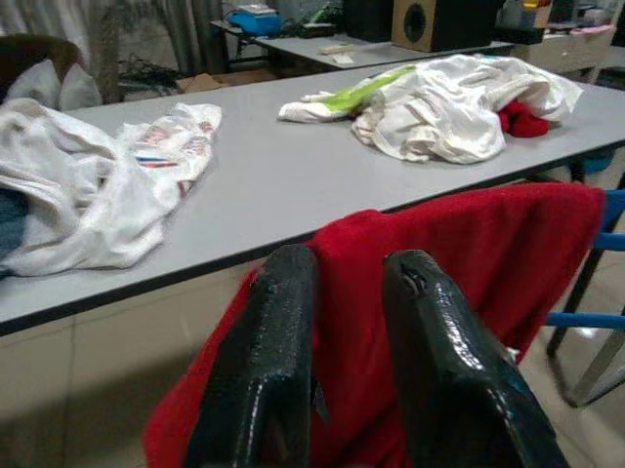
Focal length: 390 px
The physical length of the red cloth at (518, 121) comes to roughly 7.4 centimetres.
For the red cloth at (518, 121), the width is 4.7 centimetres.
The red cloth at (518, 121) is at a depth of 67.1 centimetres.
